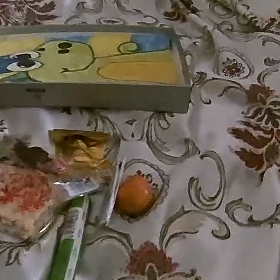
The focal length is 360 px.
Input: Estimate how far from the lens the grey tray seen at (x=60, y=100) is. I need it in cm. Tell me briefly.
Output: Depth: 43.3 cm.
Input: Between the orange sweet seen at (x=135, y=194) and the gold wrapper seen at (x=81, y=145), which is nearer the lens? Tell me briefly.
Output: Should be the orange sweet.
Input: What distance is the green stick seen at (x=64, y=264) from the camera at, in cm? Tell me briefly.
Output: About 25.8 cm.
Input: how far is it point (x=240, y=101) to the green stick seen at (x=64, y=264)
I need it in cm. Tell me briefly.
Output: Roughly 33.3 cm.
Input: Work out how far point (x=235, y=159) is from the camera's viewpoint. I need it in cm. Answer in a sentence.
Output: Its depth is about 38.2 cm.
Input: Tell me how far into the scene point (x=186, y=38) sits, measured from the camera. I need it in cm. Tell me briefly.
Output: Around 62.0 cm.
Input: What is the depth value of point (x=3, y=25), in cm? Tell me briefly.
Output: Maybe 68.8 cm.
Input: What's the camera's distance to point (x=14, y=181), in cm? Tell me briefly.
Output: 32.1 cm from the camera.
